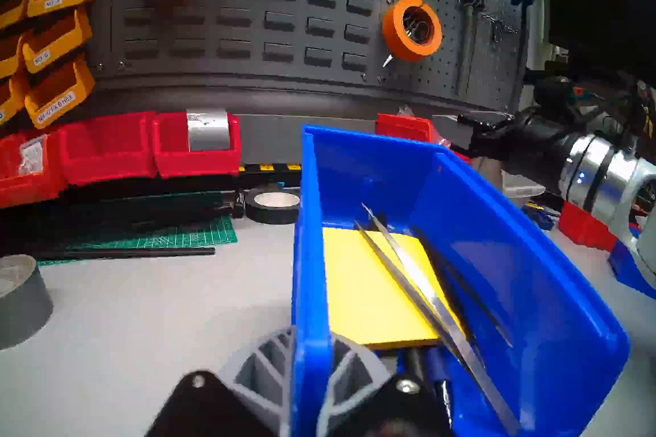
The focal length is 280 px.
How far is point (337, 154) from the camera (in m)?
0.20
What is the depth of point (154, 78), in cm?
38.8
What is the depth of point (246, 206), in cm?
46.1
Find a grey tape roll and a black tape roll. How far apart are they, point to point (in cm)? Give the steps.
Grey tape roll: at (207, 125), depth ~ 32.1 cm
Black tape roll: at (270, 206), depth ~ 46.5 cm
Difference across the image ~ 9.7 cm
Depth difference = 46.5 - 32.1 = 14.4 cm
Straight-line distance = sqrt(difference across the image**2 + depth difference**2) = sqrt(9.7**2 + 14.4**2) = 17.4 cm
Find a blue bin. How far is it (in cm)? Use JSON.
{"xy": [341, 160], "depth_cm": 20.2}
